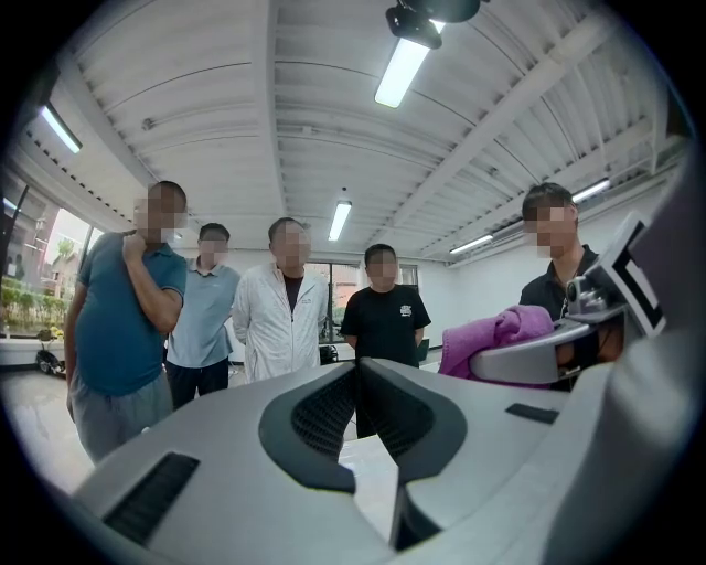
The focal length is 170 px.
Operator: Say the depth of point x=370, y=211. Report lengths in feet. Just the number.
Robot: 8.3
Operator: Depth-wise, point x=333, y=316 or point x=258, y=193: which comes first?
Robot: point x=258, y=193
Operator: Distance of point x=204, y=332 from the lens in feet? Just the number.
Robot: 2.6
